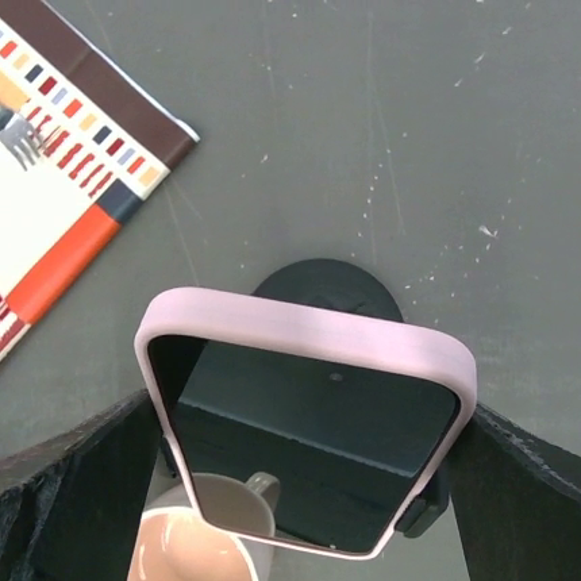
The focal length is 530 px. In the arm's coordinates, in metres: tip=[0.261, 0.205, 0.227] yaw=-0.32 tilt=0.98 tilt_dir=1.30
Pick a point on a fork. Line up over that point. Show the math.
Fork: pixel (14, 131)
Going straight down, the gripper lands at: (300, 400)
Error right in the picture ≈ -0.225 m
Error up in the picture ≈ 0.184 m
Picture right, in the arm's axes = (cos(yaw), sin(yaw)) = (cos(-0.32), sin(-0.32)) = (0.949, -0.315)
Picture up, in the arm's axes = (-sin(yaw), cos(yaw)) = (0.315, 0.949)
Move = error right × picture right + error up × picture up = -0.225 × (0.949, -0.315) + 0.184 × (0.315, 0.949) = (-0.156, 0.245) m
Goal = tip + move = (0.261, 0.205) + (-0.156, 0.245) = (0.105, 0.450) m
Length of the move = √((-0.156)² + 0.245²) = 0.290 m
Already lined up (within 0.02 m)? 0.290 ≥ 0.02, so no
